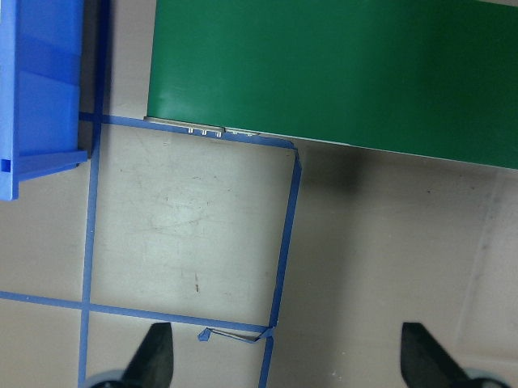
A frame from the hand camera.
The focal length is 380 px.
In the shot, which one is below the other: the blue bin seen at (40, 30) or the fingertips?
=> the fingertips
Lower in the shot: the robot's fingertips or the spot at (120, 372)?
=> the spot at (120, 372)
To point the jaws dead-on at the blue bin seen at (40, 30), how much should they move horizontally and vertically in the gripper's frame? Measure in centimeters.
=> 21 to the left, 19 up
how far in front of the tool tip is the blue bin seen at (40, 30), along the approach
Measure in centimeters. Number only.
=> 20
